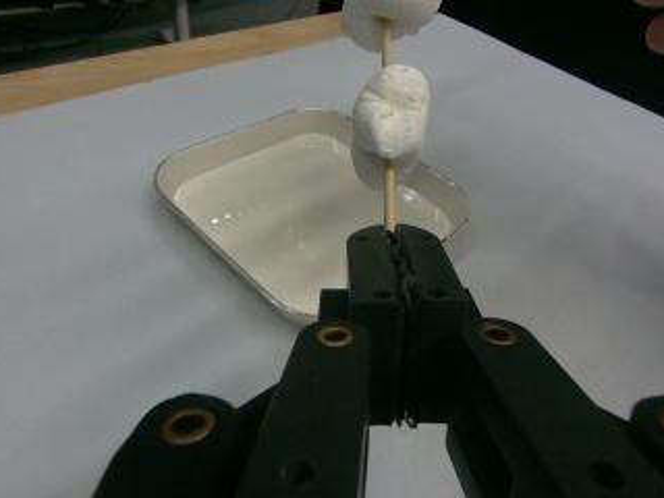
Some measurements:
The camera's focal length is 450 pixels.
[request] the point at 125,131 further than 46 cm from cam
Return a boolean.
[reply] False
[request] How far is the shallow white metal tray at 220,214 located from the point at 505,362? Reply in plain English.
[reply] Roughly 22.6 cm in a straight line.
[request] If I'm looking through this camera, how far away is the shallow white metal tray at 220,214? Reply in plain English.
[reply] About 26.9 cm.
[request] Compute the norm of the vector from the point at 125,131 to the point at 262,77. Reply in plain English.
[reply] About 13.3 cm, straight-line.
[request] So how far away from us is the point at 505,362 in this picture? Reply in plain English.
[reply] It's about 6.5 cm away.
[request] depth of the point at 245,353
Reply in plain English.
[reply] Its depth is about 21.0 cm.
